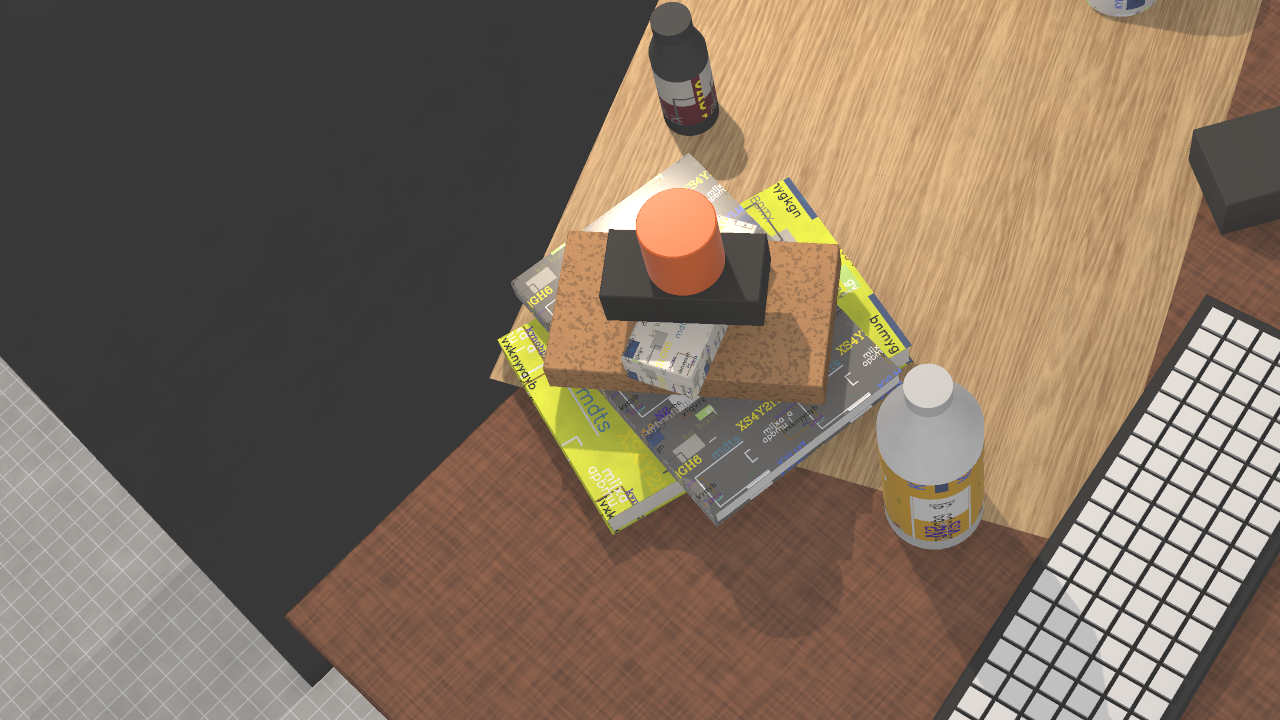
What depth does the camera see the point at (772, 329) at? Give it in m. Roughly is fine. Number only. Answer: 1.4
What's the length of the vector from the bottle near (682, 71) to the box near (704, 307)? Give it in m. Roughly is fine. Number only. Answer: 0.2
What's the spatial distance between the point at (106, 530) and the cylinder near (680, 241)? Give it in m. Roughly is fine. Number only. Answer: 1.3
